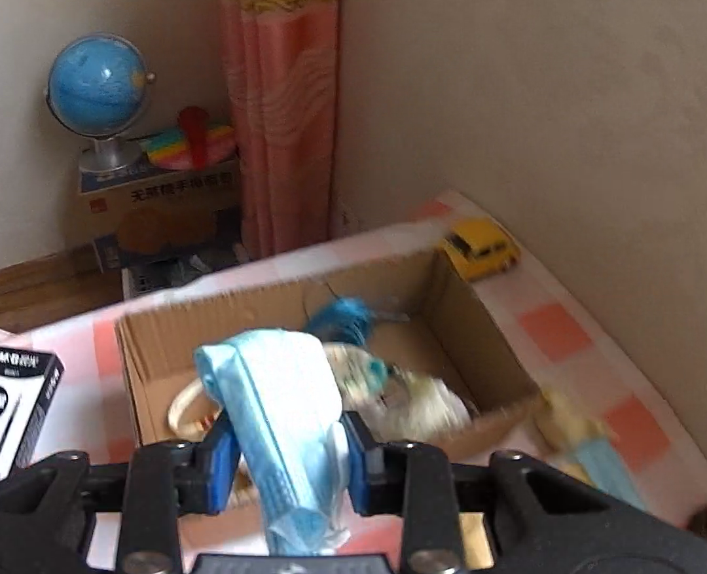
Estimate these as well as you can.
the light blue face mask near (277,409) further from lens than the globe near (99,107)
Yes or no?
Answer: No
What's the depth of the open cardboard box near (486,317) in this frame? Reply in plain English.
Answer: I'd say 0.312 m.
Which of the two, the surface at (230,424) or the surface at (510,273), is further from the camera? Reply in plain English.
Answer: Looks like the surface at (510,273).
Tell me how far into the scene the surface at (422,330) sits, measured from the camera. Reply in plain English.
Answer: 0.376 m from the camera.
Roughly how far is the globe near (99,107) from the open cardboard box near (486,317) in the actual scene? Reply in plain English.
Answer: 0.800 m or so.
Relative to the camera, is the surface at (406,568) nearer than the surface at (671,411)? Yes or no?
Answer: Yes
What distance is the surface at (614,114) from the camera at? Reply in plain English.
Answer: I'd estimate 0.343 m.
